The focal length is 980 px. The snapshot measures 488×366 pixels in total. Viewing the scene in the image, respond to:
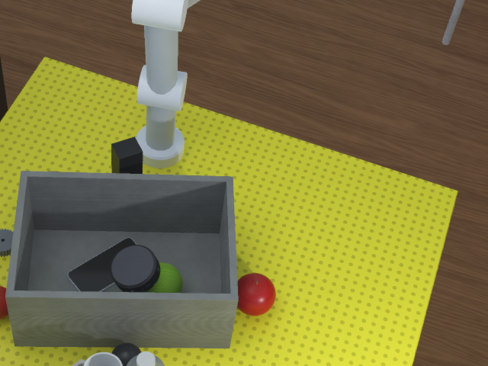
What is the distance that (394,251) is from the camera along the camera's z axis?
1928mm

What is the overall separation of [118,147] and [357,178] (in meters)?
0.533

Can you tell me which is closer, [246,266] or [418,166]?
[246,266]

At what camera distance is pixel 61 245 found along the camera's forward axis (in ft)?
6.099

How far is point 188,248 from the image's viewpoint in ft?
6.172

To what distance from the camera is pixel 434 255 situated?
1930 mm

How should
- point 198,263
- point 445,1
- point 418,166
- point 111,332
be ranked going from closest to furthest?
point 111,332 → point 198,263 → point 418,166 → point 445,1

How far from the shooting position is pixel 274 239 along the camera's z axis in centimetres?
191.8

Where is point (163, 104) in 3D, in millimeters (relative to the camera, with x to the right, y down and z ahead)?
(-152, -149, 1853)

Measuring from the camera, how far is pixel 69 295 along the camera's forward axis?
5.263 ft

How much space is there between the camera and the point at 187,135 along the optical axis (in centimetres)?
205.7

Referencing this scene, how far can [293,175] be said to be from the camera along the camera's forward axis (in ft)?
6.622

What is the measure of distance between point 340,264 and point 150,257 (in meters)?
0.390

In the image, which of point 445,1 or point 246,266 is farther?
point 445,1

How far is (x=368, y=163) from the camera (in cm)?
205.8

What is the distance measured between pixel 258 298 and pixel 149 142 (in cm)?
42.0

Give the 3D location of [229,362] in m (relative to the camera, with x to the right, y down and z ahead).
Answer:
(-0.026, 0.320, 1.747)

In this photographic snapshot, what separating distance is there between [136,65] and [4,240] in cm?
160.7

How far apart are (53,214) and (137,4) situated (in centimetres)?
46.1

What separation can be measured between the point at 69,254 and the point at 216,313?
0.350 meters

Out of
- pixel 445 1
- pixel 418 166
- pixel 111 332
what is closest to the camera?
pixel 111 332

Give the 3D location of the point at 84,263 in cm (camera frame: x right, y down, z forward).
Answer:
(-29.8, 15.0, 183.0)
